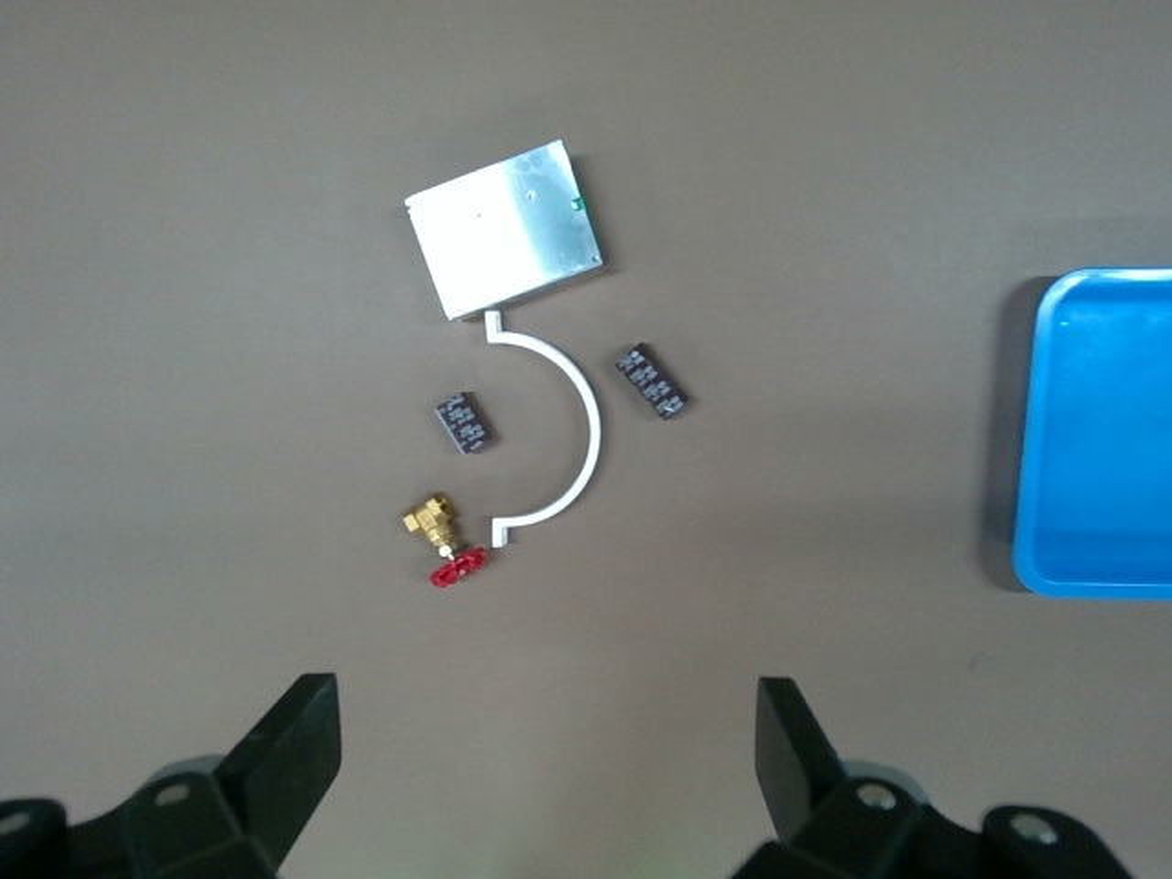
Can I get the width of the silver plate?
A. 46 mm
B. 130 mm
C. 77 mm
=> B
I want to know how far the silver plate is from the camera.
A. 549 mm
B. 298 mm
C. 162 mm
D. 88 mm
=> A
